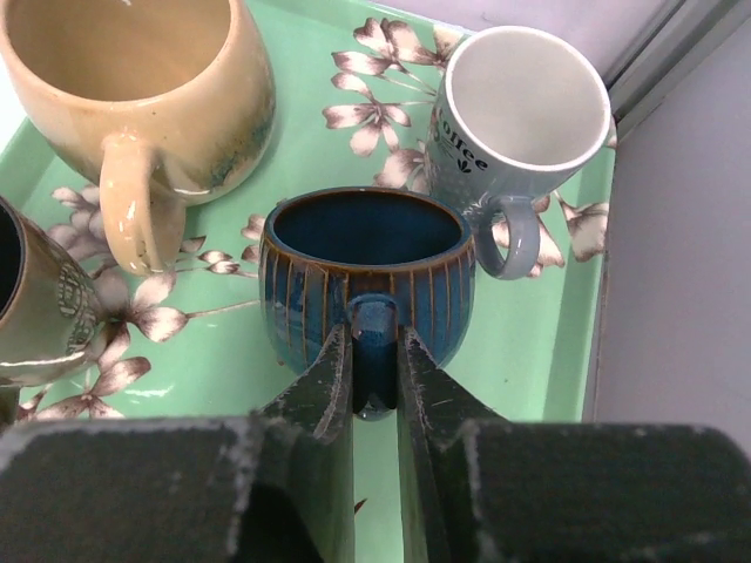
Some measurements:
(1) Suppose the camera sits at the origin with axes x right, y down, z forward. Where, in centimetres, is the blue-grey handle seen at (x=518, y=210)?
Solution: 5.6, -3.0, 18.6
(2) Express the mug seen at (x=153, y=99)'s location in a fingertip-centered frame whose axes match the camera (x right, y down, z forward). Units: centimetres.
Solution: -7.7, -8.1, 0.7
